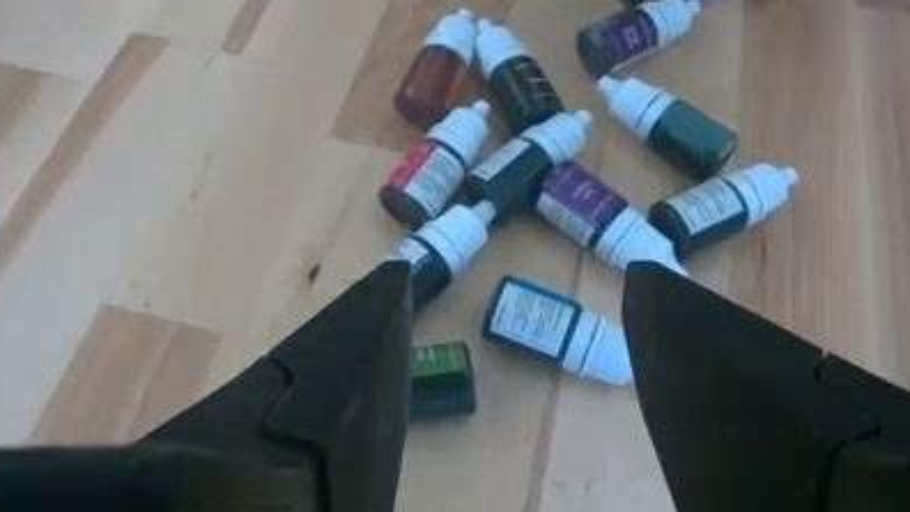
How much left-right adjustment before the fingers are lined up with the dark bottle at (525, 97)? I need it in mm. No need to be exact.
14 millimeters right
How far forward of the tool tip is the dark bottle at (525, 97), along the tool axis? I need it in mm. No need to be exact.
138 millimeters
